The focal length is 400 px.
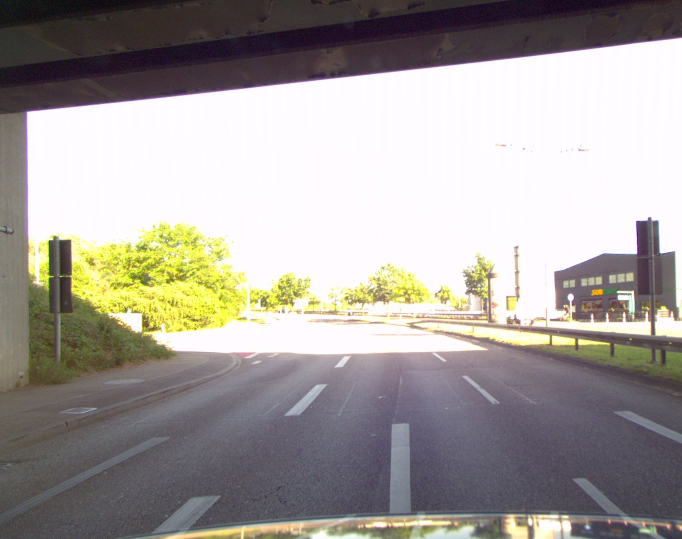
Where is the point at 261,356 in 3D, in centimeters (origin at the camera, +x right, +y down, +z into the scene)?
(-333, 396, 1852)

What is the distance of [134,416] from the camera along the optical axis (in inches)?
316

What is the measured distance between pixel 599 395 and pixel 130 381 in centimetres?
1108

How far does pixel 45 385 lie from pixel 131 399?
2473 millimetres

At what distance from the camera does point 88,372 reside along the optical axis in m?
11.8

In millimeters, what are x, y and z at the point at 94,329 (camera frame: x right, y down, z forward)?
(-7662, 2071, 14575)

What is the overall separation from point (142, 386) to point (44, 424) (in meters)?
3.23

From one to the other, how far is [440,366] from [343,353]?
698 cm

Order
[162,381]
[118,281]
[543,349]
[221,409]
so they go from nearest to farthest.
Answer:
[221,409] → [162,381] → [543,349] → [118,281]

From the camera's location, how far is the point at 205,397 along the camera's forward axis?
955 cm

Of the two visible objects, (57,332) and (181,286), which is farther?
(181,286)

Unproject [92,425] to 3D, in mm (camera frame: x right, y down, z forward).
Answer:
(-3877, 2575, 7121)

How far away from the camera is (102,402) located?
8.54 metres

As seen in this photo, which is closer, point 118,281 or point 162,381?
point 162,381

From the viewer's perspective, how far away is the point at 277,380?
36.5ft

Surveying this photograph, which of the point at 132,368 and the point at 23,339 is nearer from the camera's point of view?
the point at 23,339

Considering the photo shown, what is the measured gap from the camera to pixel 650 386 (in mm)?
6311

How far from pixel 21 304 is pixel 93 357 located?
2.85 metres

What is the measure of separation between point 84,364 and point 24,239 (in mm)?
3581

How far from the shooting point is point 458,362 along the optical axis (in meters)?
12.2

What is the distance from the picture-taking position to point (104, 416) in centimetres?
757

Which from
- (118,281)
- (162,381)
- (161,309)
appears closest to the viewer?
(162,381)

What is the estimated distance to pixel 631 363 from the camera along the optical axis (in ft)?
27.0
